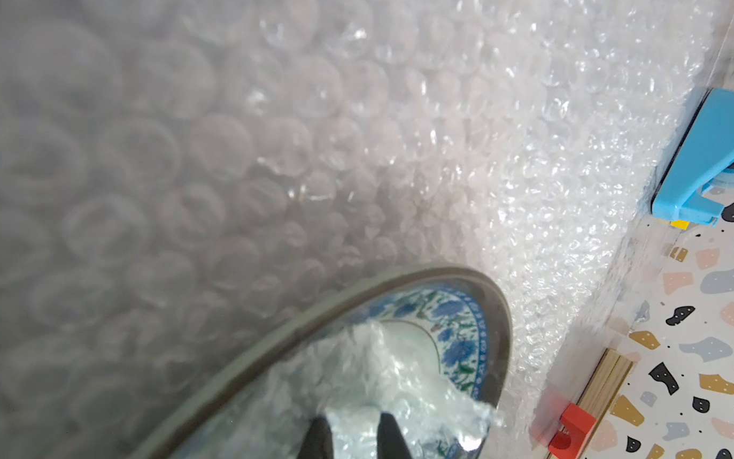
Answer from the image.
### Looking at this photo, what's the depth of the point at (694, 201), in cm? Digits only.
29.9

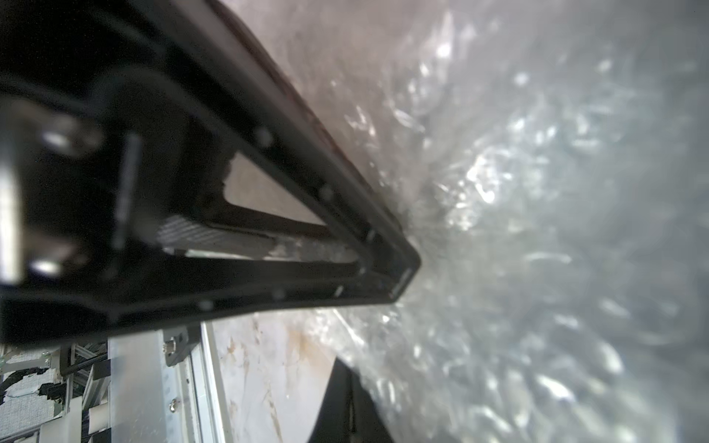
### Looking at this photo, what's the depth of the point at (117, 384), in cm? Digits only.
44.5

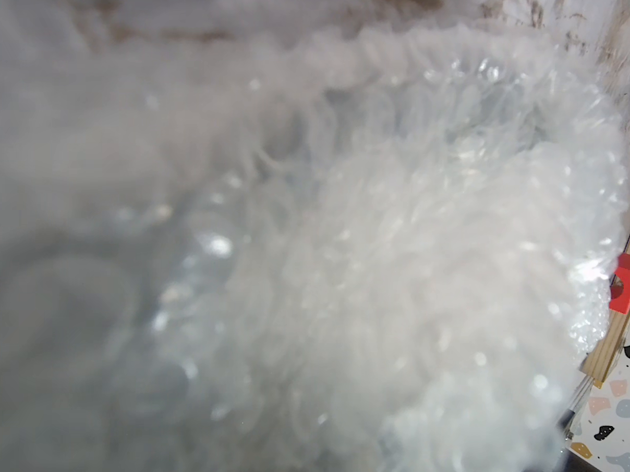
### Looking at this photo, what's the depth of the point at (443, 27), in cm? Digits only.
8.5

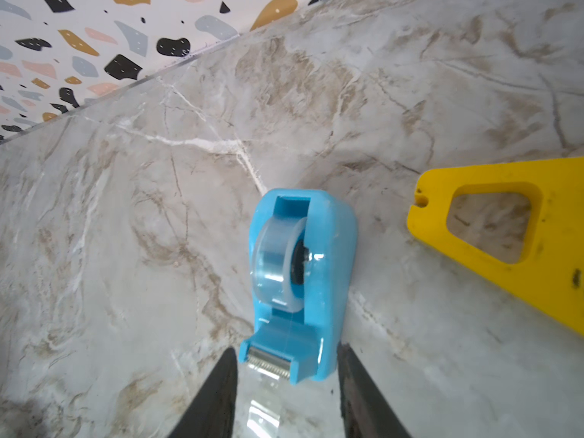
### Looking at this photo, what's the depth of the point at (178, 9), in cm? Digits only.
26.1

